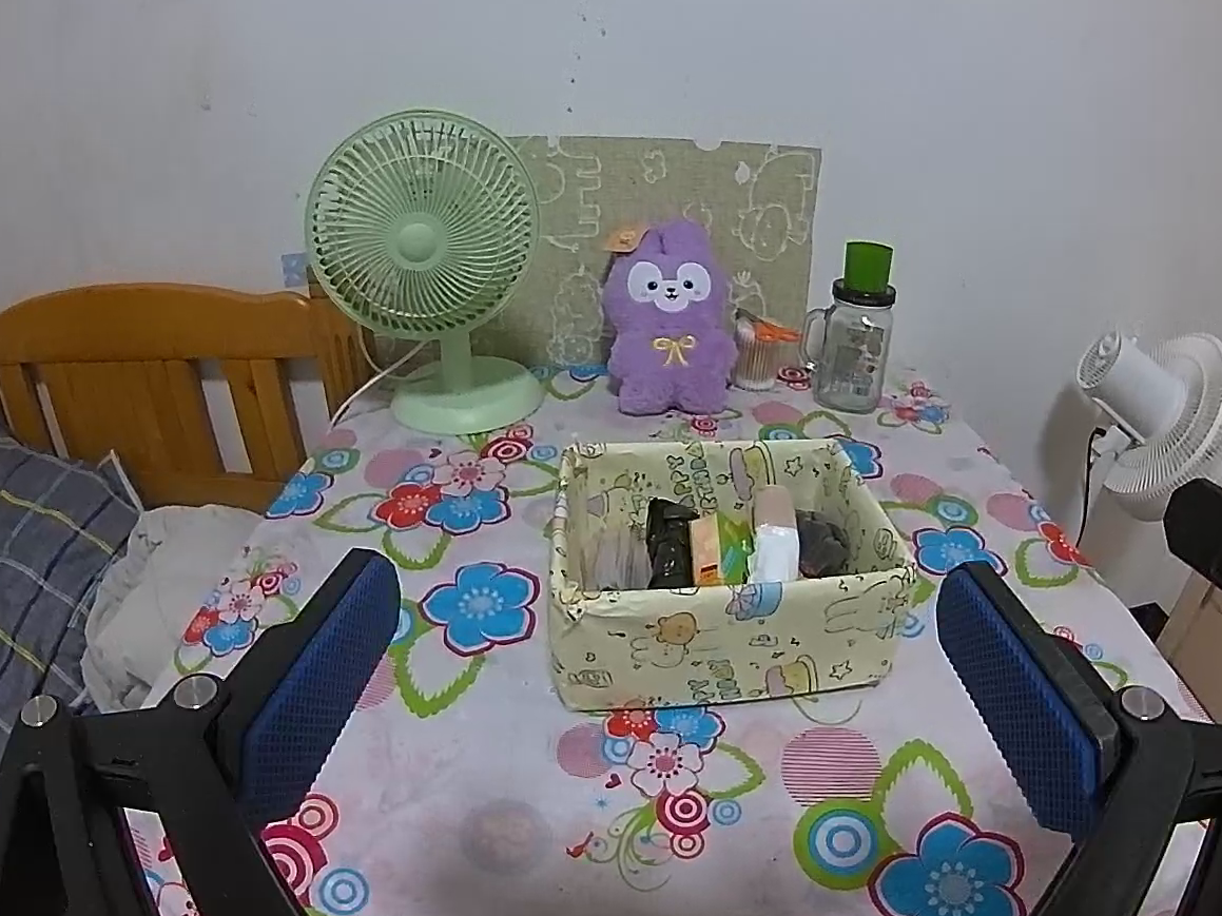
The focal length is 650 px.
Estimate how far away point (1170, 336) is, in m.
0.88
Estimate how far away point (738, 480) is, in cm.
45.1
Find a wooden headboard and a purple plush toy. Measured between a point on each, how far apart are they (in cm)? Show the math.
Wooden headboard: pixel (116, 353), depth: about 72.0 cm
Purple plush toy: pixel (666, 292), depth: about 69.7 cm
Offset across the image: about 83.2 cm
Depth offset = 72.0 - 69.7 = 2.3 cm
Straight-line distance = sqrt(offset across the image^2 + depth offset^2) = sqrt(83.2^2 + 2.3^2) = 83.2 cm
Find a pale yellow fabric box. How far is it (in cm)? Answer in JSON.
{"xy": [708, 644], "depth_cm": 31.5}
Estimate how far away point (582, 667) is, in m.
0.31
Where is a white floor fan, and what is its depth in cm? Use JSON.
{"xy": [1182, 401], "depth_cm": 69.0}
